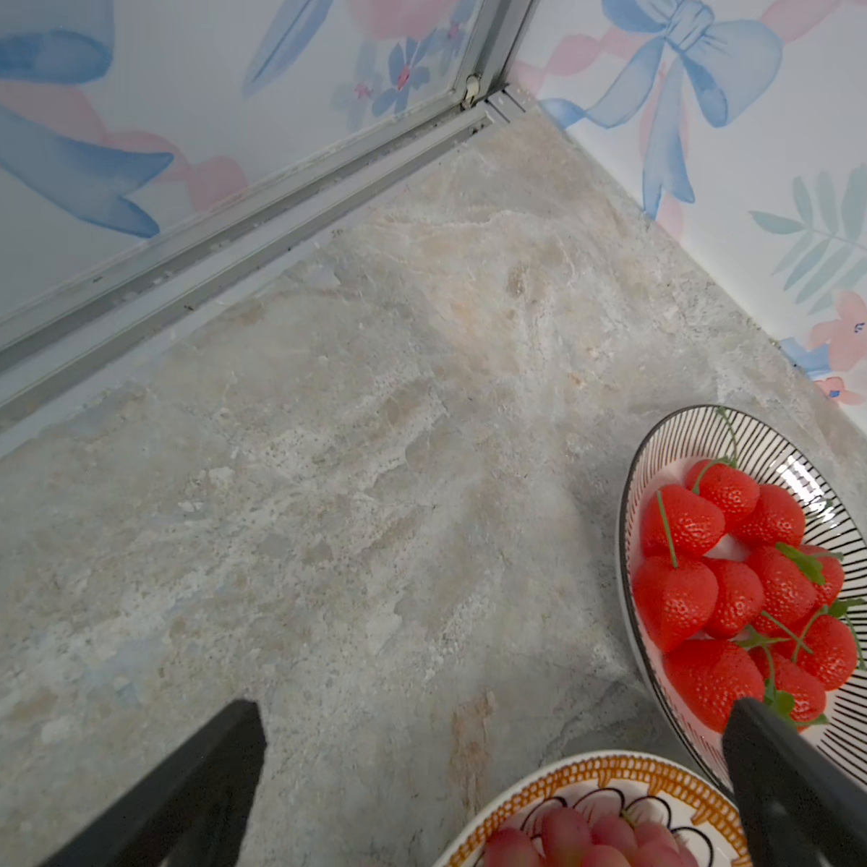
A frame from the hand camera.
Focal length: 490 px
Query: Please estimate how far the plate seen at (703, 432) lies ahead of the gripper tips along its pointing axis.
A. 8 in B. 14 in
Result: A.
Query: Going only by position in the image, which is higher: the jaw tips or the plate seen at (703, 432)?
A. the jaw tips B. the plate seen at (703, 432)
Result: B.
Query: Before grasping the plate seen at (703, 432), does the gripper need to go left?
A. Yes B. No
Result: B.
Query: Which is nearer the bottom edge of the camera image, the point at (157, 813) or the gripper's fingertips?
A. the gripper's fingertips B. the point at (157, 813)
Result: B.
